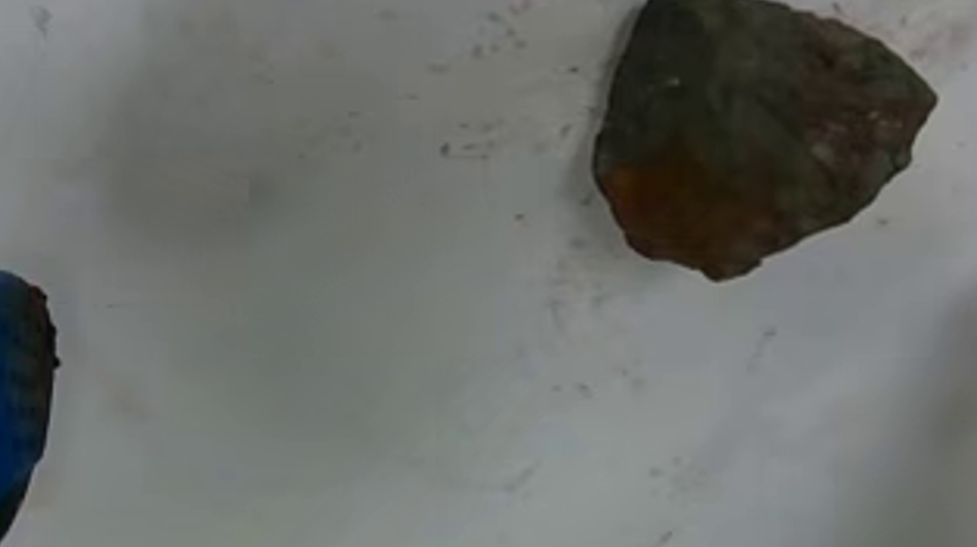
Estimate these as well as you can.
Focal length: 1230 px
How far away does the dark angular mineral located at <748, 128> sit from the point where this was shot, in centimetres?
10.3
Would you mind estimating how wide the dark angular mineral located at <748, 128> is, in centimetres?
2.6
